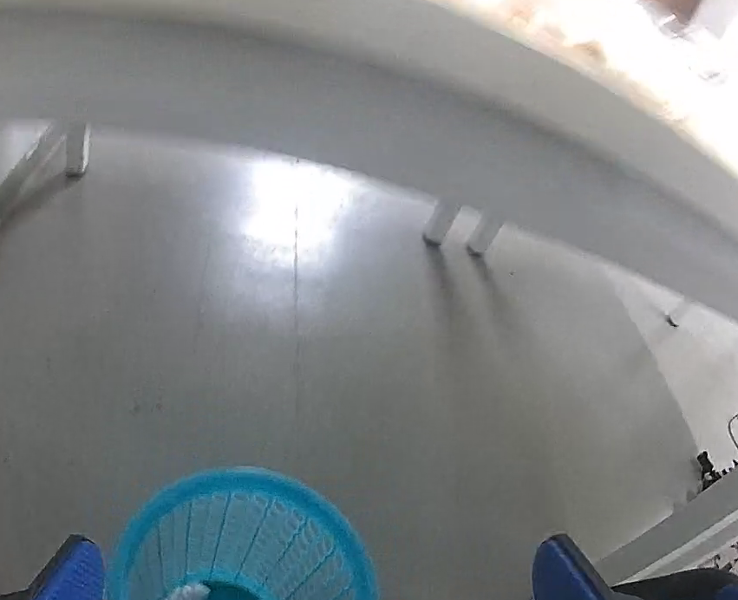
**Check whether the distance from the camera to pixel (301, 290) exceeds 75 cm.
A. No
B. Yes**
B.

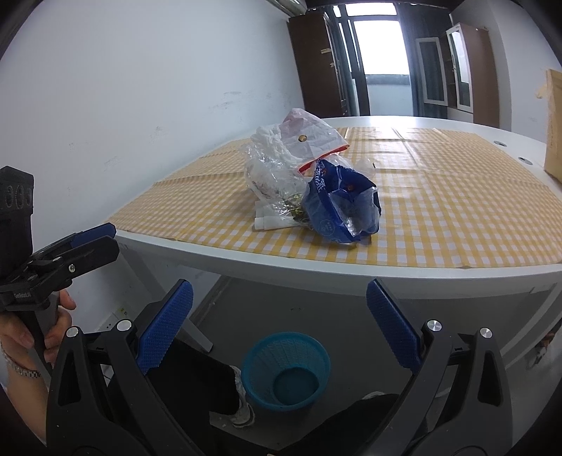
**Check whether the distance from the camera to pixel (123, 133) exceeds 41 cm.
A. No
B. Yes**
B.

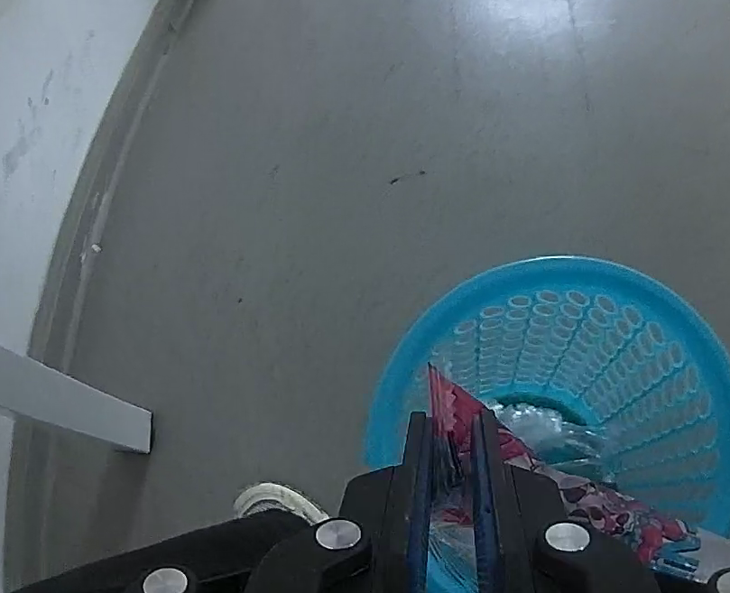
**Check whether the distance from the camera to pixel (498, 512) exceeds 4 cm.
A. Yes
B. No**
A.

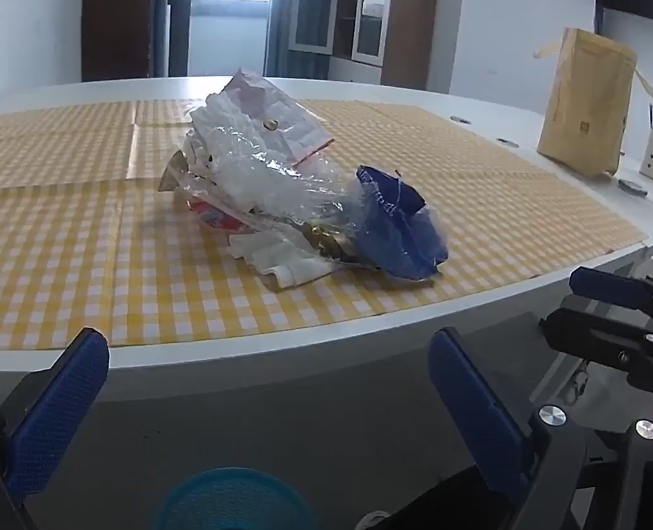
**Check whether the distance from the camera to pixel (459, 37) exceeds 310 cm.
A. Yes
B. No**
B.

